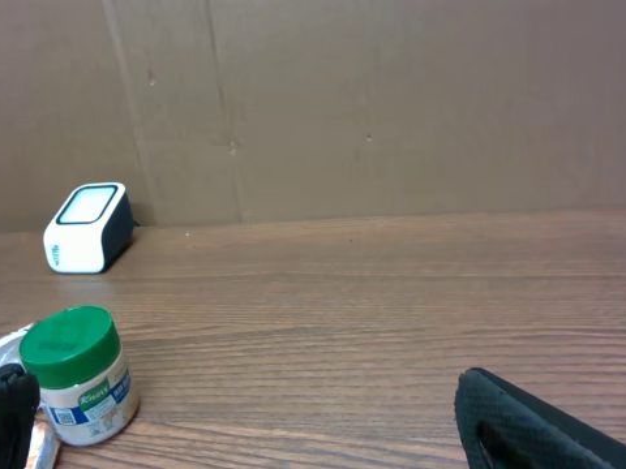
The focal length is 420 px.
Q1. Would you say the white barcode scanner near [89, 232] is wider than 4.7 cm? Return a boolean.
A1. True

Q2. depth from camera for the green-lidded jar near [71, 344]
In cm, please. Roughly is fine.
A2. 29 cm

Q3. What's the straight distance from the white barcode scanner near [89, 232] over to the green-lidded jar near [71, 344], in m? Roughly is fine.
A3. 0.28 m

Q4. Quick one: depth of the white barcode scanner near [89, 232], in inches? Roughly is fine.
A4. 21 in

